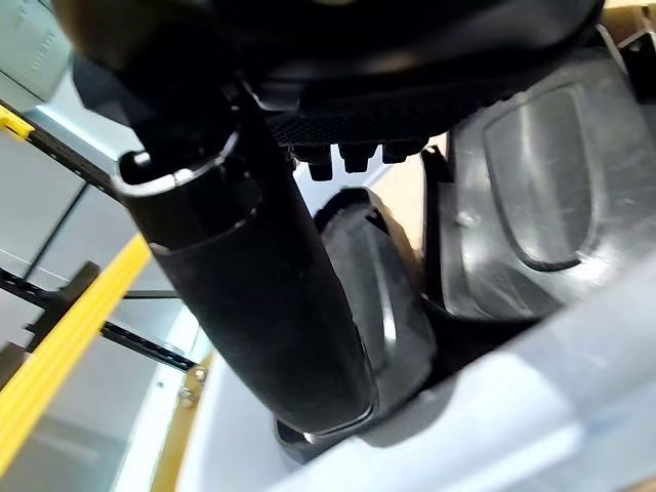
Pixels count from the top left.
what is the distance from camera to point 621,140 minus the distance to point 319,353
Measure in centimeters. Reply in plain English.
Measured from the camera, point 621,140 sits behind point 319,353 by 10.8 cm.
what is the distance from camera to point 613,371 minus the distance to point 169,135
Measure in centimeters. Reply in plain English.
Measured from the camera, point 613,371 sits behind point 169,135 by 2.4 cm.
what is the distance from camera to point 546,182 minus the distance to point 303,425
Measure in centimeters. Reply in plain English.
Measured from the camera, point 546,182 sits behind point 303,425 by 11.2 cm.
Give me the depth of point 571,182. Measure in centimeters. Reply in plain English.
Point 571,182 has a depth from the camera of 19.5 cm.
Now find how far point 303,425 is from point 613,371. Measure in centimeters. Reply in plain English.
As the crow flies, point 613,371 to point 303,425 is 8.3 cm.
